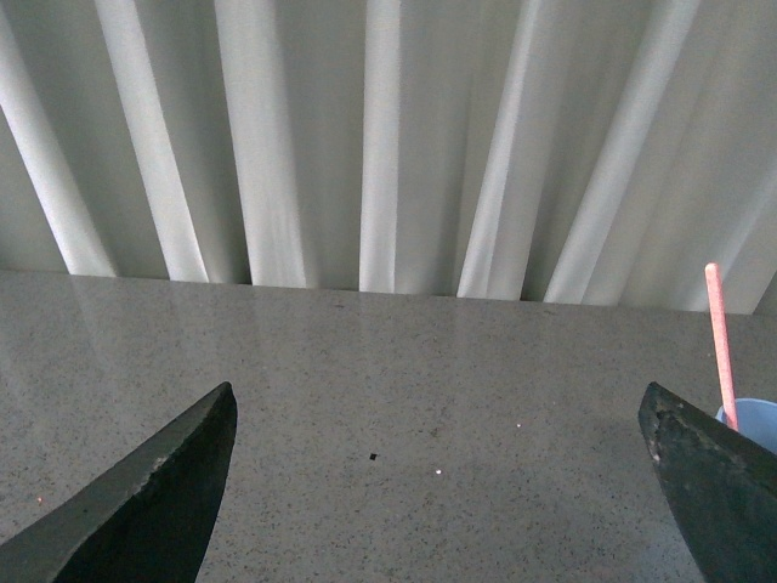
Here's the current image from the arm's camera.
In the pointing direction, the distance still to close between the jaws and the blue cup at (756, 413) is 19 cm.
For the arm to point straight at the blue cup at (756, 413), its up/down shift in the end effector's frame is 18 cm down.
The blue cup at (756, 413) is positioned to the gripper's right.
